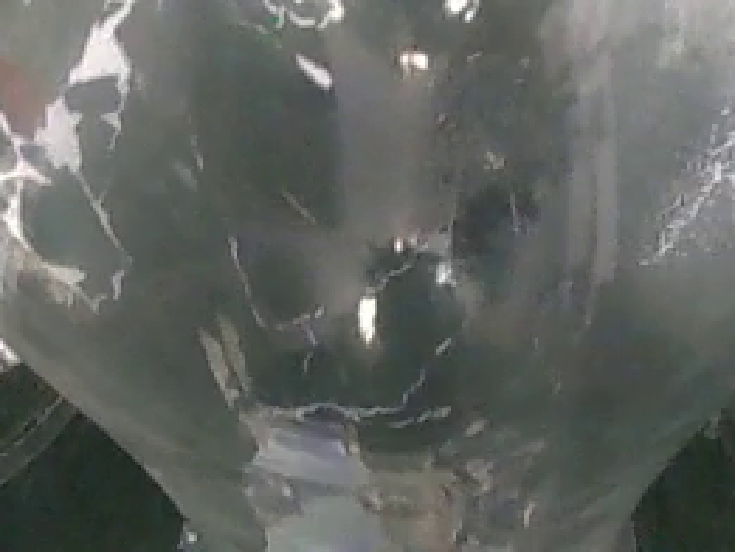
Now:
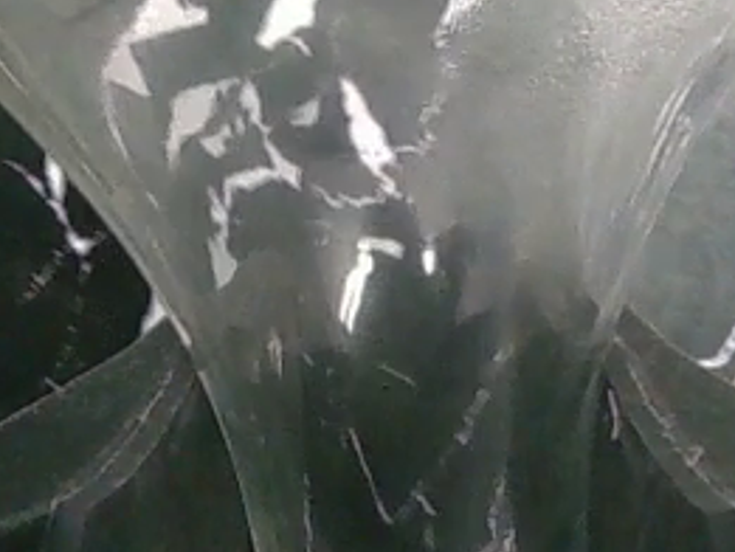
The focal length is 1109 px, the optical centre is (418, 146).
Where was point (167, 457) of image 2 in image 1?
on the gripper
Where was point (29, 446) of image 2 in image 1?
on the gripper
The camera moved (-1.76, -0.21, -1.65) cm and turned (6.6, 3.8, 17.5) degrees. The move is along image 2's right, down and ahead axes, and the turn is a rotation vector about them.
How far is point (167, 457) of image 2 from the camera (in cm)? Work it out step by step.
Match in image 1: it moves with the camera, so can't triangulate
Depth ≈ 8.8 cm
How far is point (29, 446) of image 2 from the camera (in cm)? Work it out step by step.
Match in image 1: it moves with the camera, so can't triangulate
Depth ≈ 8.5 cm
